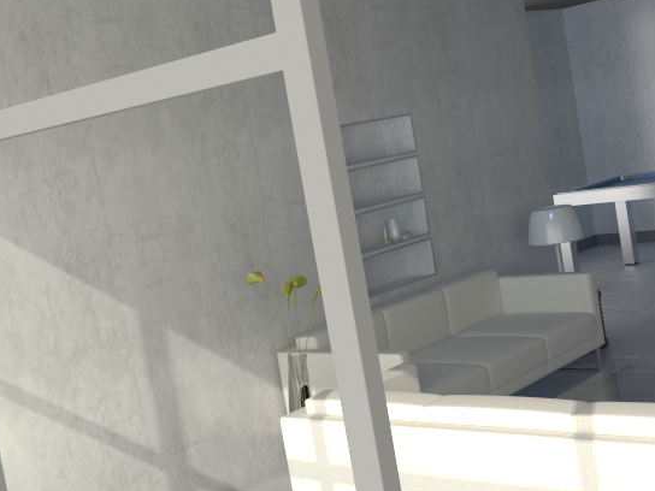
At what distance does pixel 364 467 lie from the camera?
55.9 inches

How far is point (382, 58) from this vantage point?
6260 mm

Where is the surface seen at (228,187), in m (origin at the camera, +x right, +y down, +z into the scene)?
(-0.49, -0.29, 5.28)

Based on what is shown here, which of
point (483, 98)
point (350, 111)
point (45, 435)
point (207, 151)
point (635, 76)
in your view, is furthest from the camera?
point (635, 76)

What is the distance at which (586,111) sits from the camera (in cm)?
1123

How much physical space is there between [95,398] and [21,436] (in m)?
0.39

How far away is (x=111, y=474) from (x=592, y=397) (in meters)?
2.27

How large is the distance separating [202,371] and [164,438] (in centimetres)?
38

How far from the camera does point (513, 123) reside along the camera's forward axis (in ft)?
23.9

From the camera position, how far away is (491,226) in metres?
7.01

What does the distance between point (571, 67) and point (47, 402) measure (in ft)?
26.8

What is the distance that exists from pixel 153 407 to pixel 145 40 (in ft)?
5.58

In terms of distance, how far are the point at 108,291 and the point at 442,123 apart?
276cm

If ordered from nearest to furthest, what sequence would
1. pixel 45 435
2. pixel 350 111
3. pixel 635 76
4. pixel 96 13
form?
pixel 45 435 → pixel 96 13 → pixel 350 111 → pixel 635 76

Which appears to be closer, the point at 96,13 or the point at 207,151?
the point at 96,13

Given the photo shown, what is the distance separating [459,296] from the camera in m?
6.27

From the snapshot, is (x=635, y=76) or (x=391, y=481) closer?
(x=391, y=481)

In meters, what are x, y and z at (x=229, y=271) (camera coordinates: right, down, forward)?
(-0.49, 0.13, 5.25)

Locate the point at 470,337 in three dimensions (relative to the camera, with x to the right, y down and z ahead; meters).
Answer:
(0.80, 0.52, 6.04)

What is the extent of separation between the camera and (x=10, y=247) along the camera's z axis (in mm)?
4346

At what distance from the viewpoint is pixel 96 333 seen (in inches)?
183

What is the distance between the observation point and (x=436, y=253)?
257 inches

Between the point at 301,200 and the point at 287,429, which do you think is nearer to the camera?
the point at 287,429
